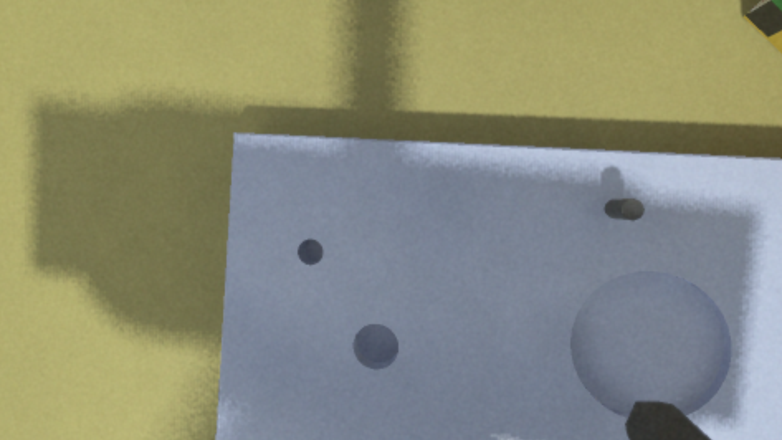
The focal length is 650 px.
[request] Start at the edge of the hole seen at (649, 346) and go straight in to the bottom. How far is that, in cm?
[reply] 0.4 cm.
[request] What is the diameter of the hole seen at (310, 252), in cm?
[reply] 0.6 cm.
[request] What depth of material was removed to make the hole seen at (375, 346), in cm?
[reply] 0.7 cm.
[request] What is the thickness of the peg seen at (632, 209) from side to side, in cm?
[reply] 0.4 cm.
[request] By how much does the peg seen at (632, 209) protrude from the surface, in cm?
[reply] 1.4 cm.
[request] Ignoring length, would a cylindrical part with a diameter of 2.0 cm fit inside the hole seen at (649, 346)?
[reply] Yes.
